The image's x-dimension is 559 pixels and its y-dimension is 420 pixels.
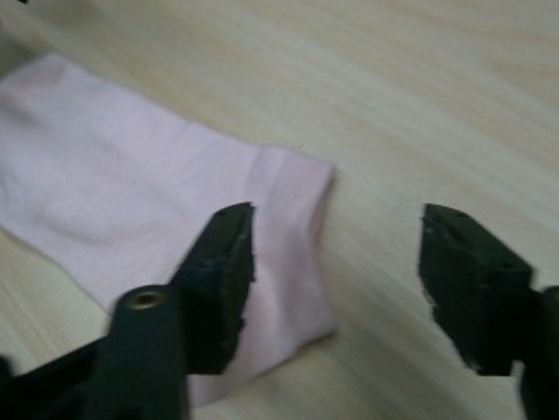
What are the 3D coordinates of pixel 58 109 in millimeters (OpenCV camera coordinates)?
(-105, -48, 187)

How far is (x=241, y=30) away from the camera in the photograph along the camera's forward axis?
19.0 cm

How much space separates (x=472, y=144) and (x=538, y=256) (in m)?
0.05

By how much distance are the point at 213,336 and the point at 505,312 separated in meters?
0.05

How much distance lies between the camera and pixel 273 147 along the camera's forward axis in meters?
0.15

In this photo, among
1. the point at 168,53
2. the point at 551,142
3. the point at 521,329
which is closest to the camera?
the point at 521,329

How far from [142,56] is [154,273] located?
0.12 meters

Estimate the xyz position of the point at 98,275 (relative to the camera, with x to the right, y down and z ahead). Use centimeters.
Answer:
(-6.8, 2.5, 14.8)

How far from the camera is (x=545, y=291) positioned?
0.07 metres

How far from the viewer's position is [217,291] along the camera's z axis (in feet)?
0.23

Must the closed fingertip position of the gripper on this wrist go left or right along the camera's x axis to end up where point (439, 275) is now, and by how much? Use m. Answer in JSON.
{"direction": "right", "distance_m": 0.020}

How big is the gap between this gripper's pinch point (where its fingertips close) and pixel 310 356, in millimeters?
42

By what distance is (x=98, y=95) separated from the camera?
18.4 cm

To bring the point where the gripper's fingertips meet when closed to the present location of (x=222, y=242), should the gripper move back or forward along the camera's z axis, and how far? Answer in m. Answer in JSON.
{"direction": "back", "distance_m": 0.033}

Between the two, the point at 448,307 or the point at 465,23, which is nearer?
the point at 448,307

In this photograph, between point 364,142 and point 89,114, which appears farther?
point 89,114

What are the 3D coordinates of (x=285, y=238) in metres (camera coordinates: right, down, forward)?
(0.002, 0.011, 0.139)

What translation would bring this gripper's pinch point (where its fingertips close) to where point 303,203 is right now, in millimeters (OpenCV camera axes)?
(-7, -9, 32)

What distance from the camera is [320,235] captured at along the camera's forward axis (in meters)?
0.14

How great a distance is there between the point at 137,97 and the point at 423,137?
0.423ft

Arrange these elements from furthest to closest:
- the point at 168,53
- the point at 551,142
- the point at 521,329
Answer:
the point at 168,53 > the point at 551,142 > the point at 521,329

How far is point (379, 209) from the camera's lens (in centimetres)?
13.7

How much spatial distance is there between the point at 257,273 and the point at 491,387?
0.268 ft

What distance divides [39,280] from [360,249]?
12.3 cm

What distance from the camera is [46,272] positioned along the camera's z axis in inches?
6.02

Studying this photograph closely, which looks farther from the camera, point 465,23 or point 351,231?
point 465,23

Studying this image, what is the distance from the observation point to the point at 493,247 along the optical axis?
0.07m
